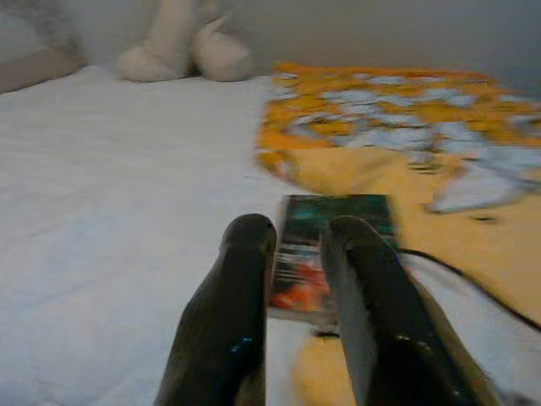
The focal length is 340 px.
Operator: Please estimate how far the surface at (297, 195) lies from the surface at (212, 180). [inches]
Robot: roughly 5.6 in
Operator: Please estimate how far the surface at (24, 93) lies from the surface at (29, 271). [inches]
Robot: roughly 32.9 in
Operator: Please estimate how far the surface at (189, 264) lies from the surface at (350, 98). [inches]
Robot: roughly 28.1 in
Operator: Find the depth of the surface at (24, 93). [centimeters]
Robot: It's 96.7 cm away.
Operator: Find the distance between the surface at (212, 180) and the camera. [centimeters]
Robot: Its depth is about 53.4 cm.
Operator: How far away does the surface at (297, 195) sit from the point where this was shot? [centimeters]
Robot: The surface at (297, 195) sits about 47.4 cm away.
